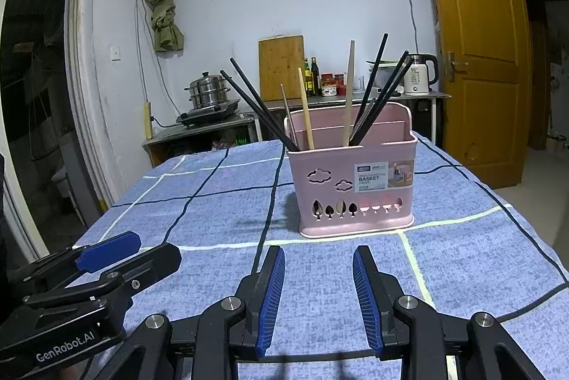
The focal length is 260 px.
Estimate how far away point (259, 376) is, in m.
0.153
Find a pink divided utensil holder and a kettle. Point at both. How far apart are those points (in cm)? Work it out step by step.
Pink divided utensil holder: pixel (347, 189), depth ≈ 28.7 cm
Kettle: pixel (417, 84), depth ≈ 124.9 cm
Offset across the image ≈ 77.1 cm
Depth offset = 124.9 - 28.7 = 96.2 cm
Total distance = sqrt(offset across the image^2 + depth offset^2) = sqrt(77.1^2 + 96.2^2) = 123.3 cm
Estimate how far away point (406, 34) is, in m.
1.510
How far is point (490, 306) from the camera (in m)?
0.175
